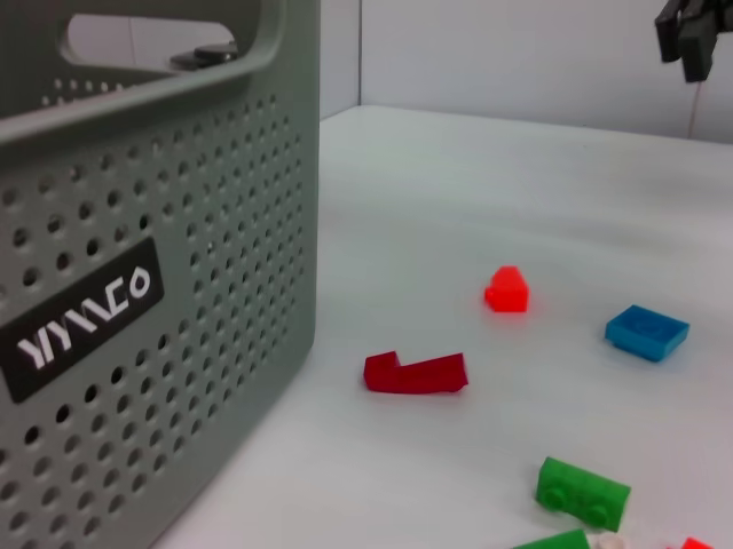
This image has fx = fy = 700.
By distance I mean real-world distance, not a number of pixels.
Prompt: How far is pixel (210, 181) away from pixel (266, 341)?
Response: Roughly 8 cm in a straight line.

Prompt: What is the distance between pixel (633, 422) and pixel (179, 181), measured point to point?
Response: Roughly 23 cm in a straight line.

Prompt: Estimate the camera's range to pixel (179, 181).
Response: Pixel (179, 181) sits about 21 cm away.

